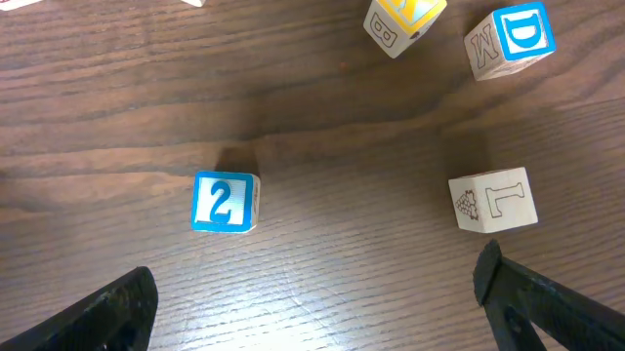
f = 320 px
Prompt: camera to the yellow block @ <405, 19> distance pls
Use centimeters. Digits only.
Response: 17.2

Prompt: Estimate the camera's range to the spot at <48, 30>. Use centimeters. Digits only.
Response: 19.3

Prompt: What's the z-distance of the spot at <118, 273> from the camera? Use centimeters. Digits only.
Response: 18.3

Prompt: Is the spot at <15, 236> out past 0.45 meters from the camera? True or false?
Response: False.

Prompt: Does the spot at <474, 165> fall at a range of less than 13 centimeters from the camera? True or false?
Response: False.

